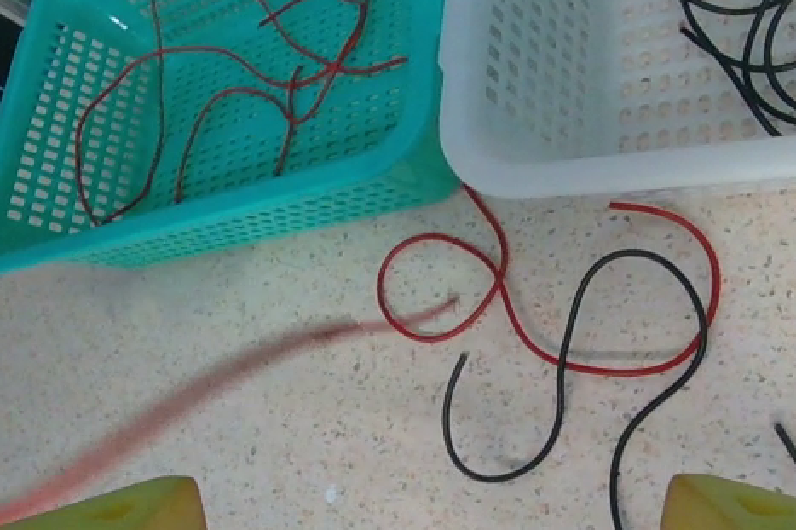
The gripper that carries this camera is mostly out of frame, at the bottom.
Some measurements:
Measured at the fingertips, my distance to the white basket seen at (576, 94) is twenty-eight centimetres.
